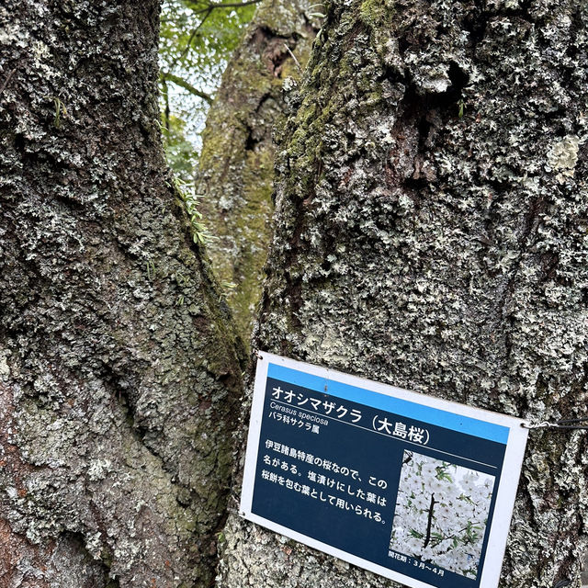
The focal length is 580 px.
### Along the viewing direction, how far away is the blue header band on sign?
Its depth is about 501 mm.

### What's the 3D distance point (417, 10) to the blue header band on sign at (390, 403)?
Looks like 330 mm.

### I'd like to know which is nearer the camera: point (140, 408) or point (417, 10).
point (417, 10)

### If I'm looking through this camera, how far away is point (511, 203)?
Depth: 464 mm.

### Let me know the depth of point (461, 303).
I'd estimate 479 mm.

